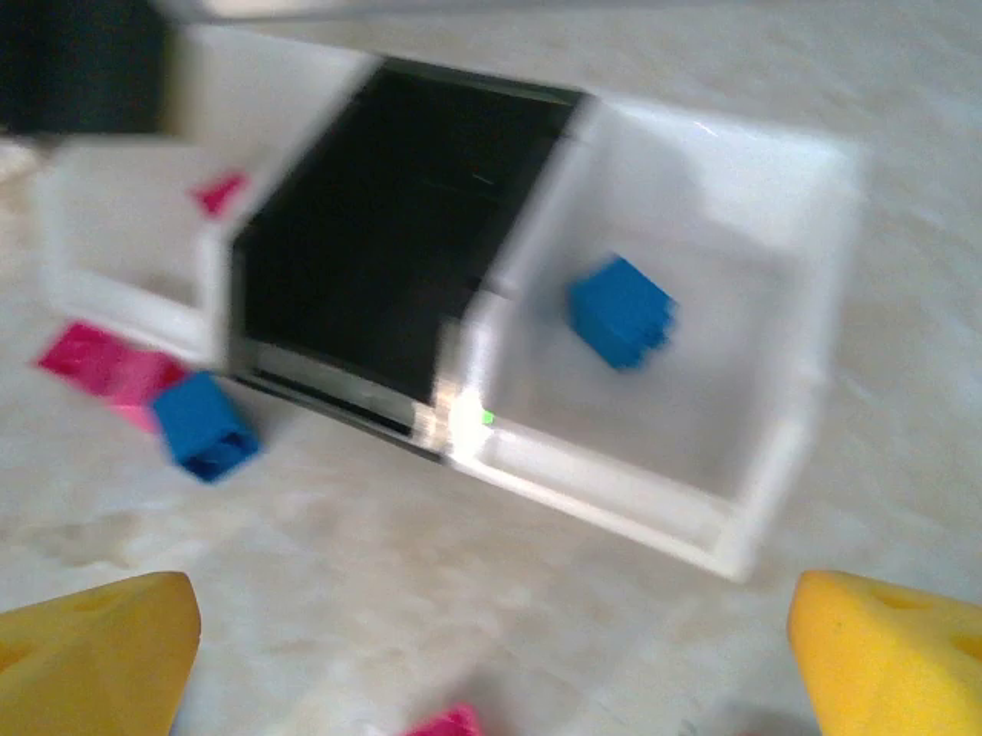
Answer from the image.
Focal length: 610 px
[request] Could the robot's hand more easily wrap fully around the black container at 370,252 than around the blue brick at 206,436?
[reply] no
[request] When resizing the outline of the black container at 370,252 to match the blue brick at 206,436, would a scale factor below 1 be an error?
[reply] no
